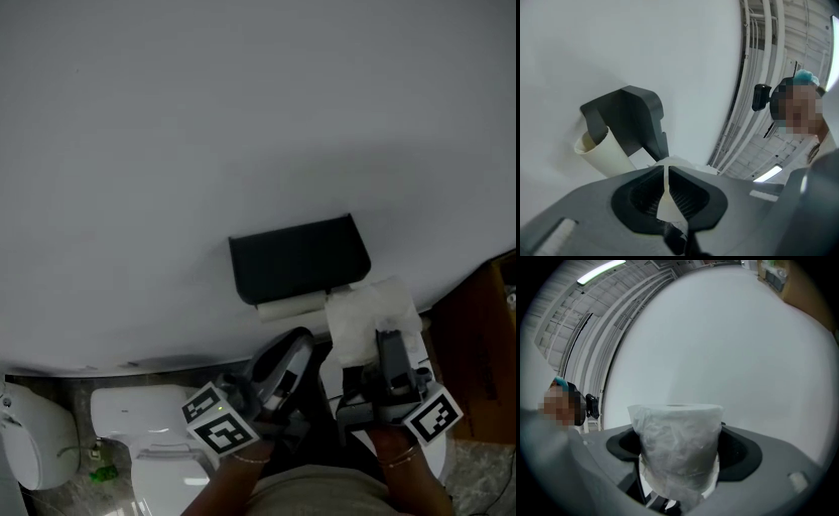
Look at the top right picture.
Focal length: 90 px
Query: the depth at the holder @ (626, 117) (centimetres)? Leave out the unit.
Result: 17.1
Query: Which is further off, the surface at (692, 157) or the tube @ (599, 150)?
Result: surface at (692, 157)
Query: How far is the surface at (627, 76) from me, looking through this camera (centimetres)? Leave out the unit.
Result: 14.3
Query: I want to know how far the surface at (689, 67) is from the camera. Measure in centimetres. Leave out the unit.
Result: 27.5
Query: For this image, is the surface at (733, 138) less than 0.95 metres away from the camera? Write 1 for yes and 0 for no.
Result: 0
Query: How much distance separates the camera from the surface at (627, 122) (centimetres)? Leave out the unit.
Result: 17.9
